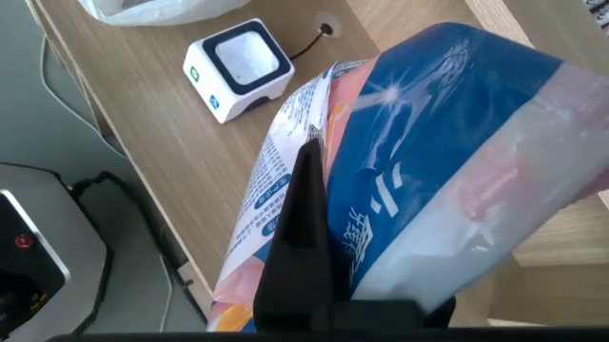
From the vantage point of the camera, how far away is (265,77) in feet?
1.324

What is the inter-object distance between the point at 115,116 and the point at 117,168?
27.87 inches

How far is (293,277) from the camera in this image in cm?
7.5

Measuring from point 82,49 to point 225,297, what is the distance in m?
0.401

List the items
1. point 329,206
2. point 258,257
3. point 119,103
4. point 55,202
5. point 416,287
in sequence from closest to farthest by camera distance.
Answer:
point 416,287 → point 329,206 → point 258,257 → point 119,103 → point 55,202

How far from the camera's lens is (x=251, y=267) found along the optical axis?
0.116 meters

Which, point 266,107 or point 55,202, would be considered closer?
point 266,107

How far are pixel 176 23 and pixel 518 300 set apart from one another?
614mm

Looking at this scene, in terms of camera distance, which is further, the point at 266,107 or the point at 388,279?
the point at 266,107

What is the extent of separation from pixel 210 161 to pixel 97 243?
698 millimetres

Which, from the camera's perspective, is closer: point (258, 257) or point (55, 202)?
point (258, 257)

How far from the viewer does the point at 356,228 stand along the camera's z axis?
0.076 metres

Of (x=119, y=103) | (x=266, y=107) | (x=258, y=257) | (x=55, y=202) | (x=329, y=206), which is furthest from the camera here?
(x=55, y=202)

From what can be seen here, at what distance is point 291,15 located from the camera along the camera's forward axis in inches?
21.65

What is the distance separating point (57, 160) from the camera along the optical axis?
91.0cm

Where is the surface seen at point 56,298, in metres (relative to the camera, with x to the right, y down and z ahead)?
(-0.589, 0.308, 0.728)

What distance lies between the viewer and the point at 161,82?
405mm

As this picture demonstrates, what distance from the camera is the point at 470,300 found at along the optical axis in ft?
1.648

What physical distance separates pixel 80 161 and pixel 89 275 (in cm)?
35.0

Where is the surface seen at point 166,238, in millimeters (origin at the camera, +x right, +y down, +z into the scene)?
(-432, 218, 970)

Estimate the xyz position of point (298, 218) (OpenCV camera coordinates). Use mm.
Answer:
(-2, 14, 90)

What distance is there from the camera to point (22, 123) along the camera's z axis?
2.961 ft

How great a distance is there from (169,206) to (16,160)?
83.3cm
